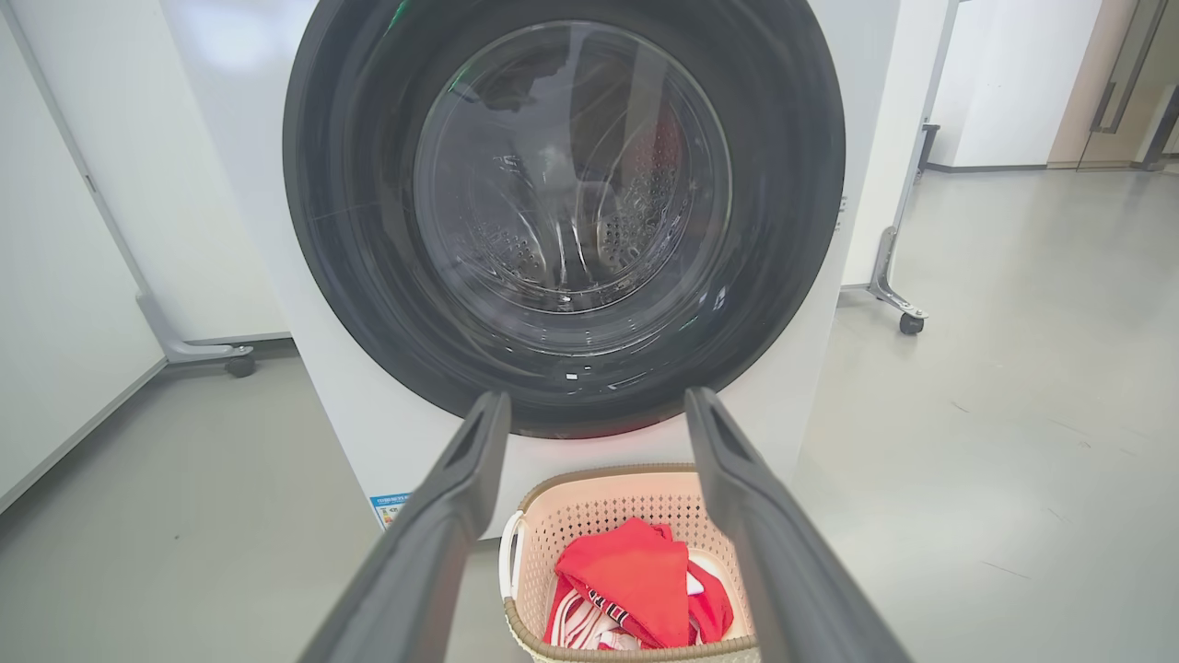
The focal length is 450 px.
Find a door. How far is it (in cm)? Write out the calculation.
Location: (350, 229)
Opposite edges: (292, 219), (834, 219)
Size in the image = 834 - 292 = 542 px
Actual size ≈ 44.8 cm
Distance from the camera = focal length * actual size / size in the image = 450 * 44.8 / 542 = 37.2 cm
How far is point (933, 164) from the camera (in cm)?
281.5
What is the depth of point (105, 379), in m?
0.77
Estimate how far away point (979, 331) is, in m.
1.08
